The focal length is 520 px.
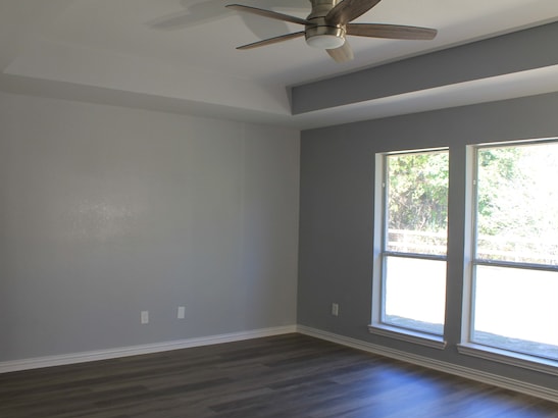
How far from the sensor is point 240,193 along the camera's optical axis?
5.81 meters

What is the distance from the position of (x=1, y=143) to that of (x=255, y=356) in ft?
9.96

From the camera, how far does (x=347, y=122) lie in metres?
5.70

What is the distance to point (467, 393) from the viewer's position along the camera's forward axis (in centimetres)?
419

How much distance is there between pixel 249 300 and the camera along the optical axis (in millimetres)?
5869

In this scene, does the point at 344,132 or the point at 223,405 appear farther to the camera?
the point at 344,132

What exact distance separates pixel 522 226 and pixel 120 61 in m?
3.65

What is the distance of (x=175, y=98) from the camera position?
4.59 meters

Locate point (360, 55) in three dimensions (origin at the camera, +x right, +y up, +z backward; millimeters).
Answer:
(662, 1248, -4206)

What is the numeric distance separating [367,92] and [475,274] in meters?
1.91

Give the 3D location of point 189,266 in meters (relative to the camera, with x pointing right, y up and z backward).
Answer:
(-0.95, -0.61, -5.41)

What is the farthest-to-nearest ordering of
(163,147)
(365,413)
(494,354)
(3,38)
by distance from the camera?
(163,147) > (494,354) > (365,413) > (3,38)

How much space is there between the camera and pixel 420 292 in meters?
5.14

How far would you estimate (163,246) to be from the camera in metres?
5.24

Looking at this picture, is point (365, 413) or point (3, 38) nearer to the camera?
point (3, 38)

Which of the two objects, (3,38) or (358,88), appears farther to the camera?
(358,88)

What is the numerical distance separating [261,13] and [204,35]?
1168mm

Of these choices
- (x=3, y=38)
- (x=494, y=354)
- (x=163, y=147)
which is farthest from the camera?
(x=163, y=147)

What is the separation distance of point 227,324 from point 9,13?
3.89 m

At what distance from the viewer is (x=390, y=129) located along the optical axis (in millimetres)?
5301

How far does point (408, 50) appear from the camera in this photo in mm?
4021

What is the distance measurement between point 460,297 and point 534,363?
802 millimetres

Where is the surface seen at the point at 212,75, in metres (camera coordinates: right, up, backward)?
(-0.62, 1.24, -4.79)
